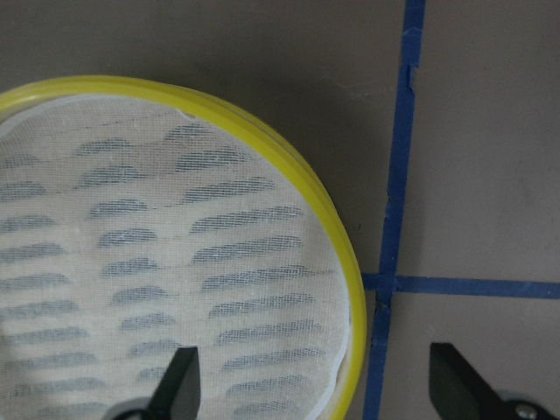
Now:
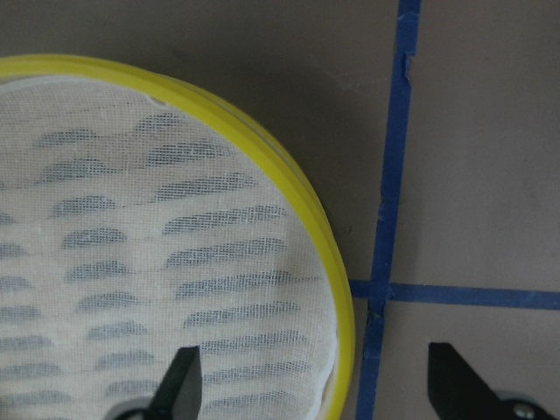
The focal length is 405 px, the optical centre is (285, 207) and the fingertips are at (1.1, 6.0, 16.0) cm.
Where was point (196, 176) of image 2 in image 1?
[221, 180]
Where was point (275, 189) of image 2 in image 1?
[293, 191]
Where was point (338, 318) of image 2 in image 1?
[351, 308]
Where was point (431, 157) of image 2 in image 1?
[434, 160]
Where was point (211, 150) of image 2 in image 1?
[234, 157]
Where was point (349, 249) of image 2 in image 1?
[359, 245]
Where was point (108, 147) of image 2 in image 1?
[140, 155]
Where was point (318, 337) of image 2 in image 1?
[331, 325]
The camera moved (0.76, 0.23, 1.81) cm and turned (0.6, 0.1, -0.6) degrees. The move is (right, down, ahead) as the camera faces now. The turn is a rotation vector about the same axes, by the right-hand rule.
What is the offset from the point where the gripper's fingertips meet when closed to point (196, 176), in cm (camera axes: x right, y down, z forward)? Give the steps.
Same point in image 1: (221, 180)
Lens distortion: small
Without the rotation = (221, 180) rotated by (-0.6, -0.1, 0.6) degrees = (221, 184)
Parallax in x = 221 − 196 = 25 px
Pixels from centre = 221 − 285 = -64 px
Depth = (focal length × move right − pixels from centre × move ahead) ÷ parallax = (405 × 0.76 − (-64) × 1.81) ÷ 25 = (307.8 − (-115.84)) ÷ 25 = 423.64 ÷ 25 = 16.9 cm
Right of the camera = (x − centre x) × depth ÷ focal length = (196 − 285) × 16.9 ÷ 405 = -3.7 cm
Down from the camera = (y − centre y) × depth ÷ focal length = (176 − 207) × 16.9 ÷ 405 = -1.3 cm
From the fingertips = (right, down, depth) − fingertips = (-3.7, -1.3, 16.9) − (1.1, 6.0, 16.0) = (-4.8, -7.3, 0.9) cm
Between the fingers? no
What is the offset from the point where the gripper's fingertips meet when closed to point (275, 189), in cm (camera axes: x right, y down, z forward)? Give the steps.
Same point in image 1: (293, 191)
Lens distortion: small, but the point shifts too little to triangulate reliably
Depth by eye ≈ 17.2 cm
Right of the camera = (x − centre x) × depth ÷ focal length = (275 − 285) × 17.2 ÷ 405 = -0.4 cm
Down from the camera = (y − centre y) × depth ÷ focal length = (189 − 207) × 17.2 ÷ 405 = -0.8 cm
From the fingertips = (right, down, depth) − fingertips = (-0.4, -0.8, 17.2) − (1.1, 6.0, 16.0) = (-1.5, -6.8, 1.2) cm
Between the fingers? no
